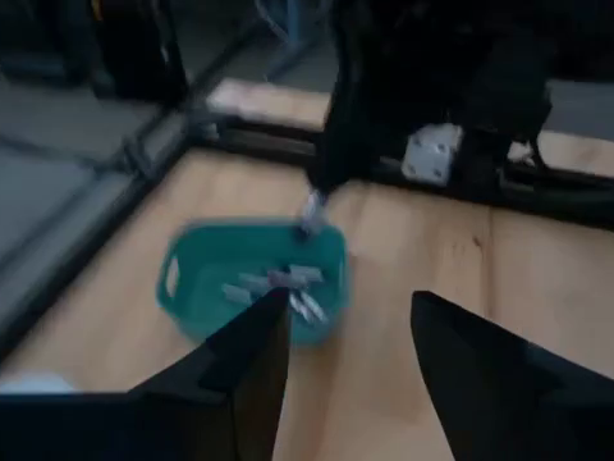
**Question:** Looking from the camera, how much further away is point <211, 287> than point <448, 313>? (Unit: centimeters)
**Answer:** 31.0 centimetres

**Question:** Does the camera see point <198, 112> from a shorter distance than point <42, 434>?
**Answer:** nope

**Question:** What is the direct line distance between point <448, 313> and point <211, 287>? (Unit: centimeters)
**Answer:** 33.5 centimetres

